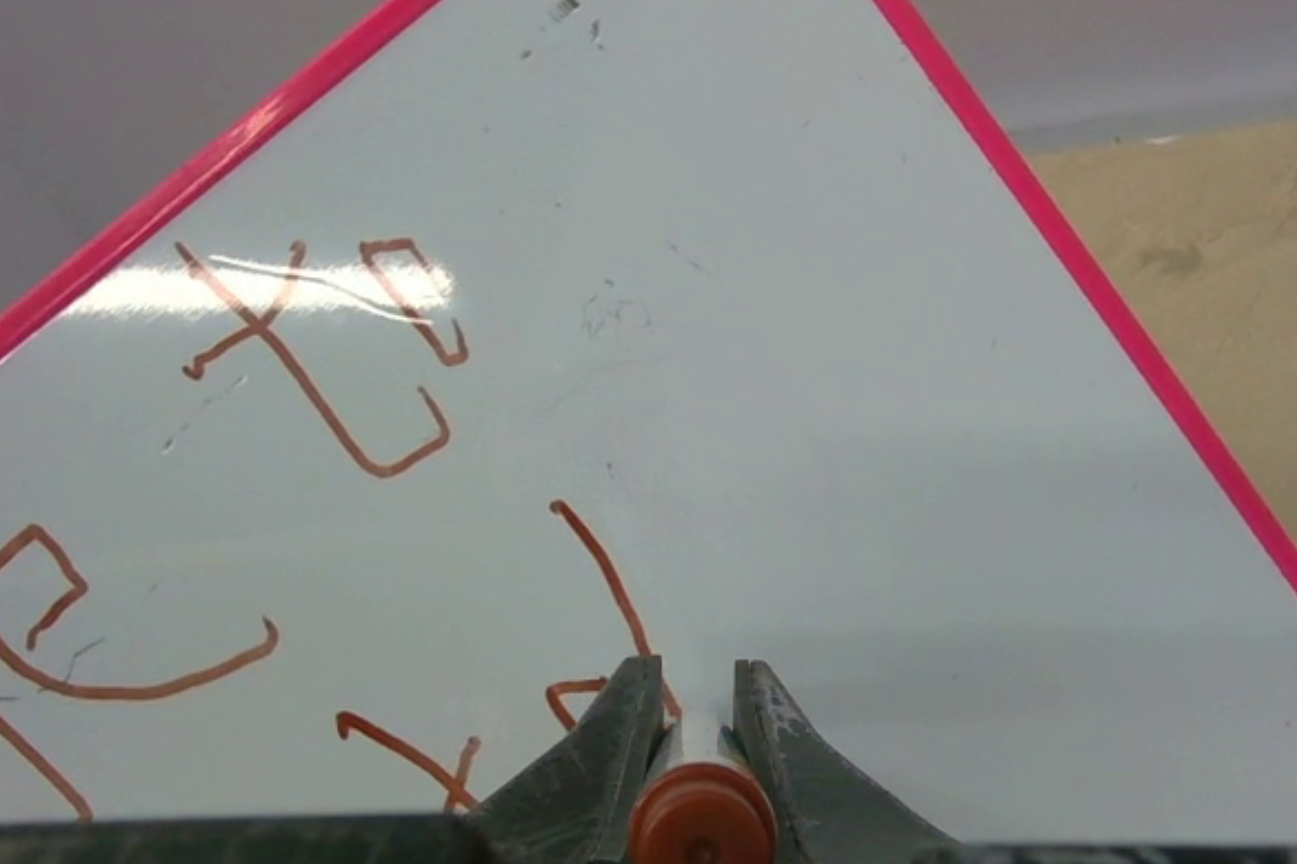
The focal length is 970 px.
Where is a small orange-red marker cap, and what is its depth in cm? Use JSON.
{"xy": [700, 845], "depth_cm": 8.3}
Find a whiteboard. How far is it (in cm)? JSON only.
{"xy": [609, 349], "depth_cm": 15.7}
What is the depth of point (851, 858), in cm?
7.8
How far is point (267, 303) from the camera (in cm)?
14.8
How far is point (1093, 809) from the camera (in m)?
0.18
